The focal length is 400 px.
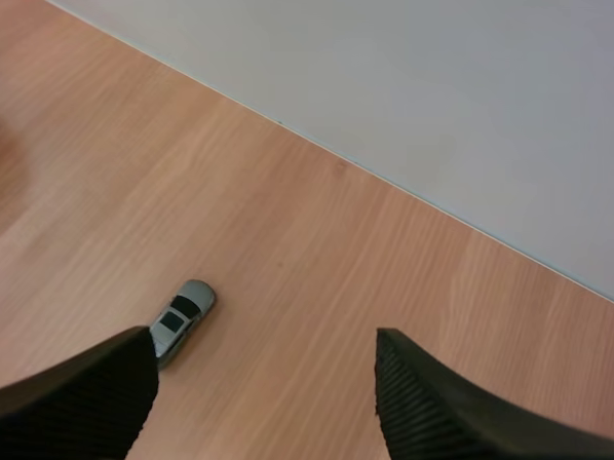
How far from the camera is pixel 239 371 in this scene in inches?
11.12

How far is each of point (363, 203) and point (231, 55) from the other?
0.561 ft

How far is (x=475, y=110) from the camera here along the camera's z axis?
261 millimetres

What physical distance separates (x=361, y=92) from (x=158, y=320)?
21.9 centimetres

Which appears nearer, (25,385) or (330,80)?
(25,385)

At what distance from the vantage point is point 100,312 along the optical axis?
28.8 centimetres

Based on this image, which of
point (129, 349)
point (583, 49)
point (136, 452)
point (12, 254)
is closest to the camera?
point (129, 349)

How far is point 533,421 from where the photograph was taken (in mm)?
65

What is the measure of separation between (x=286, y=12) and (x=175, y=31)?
130mm

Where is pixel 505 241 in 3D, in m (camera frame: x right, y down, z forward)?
(0.177, 0.011, 0.352)

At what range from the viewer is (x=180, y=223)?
32.6 centimetres

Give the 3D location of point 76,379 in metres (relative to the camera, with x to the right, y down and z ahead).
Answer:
(-0.046, 0.030, 0.078)

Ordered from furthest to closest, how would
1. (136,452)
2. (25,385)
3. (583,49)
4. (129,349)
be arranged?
(136,452) > (583,49) > (129,349) > (25,385)

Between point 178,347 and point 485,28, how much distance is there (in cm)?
27.5

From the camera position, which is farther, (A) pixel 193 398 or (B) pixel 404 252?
(B) pixel 404 252

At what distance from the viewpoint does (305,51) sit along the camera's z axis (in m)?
0.296

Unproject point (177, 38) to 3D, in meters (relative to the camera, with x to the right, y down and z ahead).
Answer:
(-0.116, -0.172, 0.358)

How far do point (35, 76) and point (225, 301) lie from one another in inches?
11.13

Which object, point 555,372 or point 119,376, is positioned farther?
point 555,372

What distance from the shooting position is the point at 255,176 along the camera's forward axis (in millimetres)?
355

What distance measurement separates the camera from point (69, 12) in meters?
0.410

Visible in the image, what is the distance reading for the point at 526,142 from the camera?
0.260 m

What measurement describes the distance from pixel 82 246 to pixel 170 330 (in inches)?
4.17
